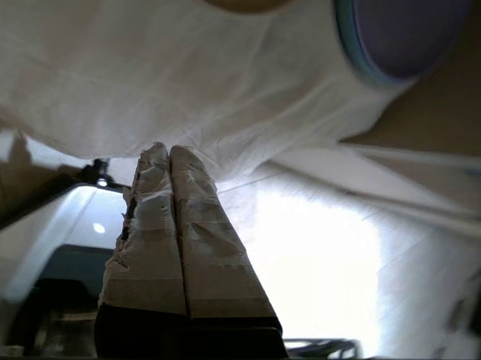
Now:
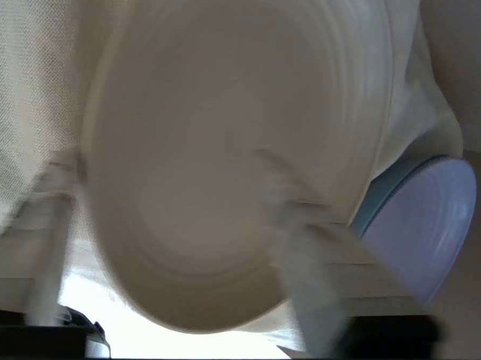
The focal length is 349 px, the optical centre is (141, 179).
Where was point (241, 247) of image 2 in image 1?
out of view
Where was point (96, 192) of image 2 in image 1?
out of view
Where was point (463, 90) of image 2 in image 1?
out of view
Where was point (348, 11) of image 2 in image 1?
out of view
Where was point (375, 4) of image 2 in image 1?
out of view
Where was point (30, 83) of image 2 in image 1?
out of view
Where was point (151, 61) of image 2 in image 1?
out of view
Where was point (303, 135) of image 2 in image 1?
out of view
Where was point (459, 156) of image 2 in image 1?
out of view
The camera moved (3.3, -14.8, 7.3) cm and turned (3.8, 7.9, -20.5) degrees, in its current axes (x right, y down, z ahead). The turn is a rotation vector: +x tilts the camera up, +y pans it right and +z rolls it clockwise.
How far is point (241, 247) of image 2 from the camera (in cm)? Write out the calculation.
In image 1: out of view, so can't triangulate
Depth by eye ≈ 19.1 cm
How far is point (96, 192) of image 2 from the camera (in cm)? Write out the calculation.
In image 1: out of view, so can't triangulate
Depth by eye ≈ 13.5 cm
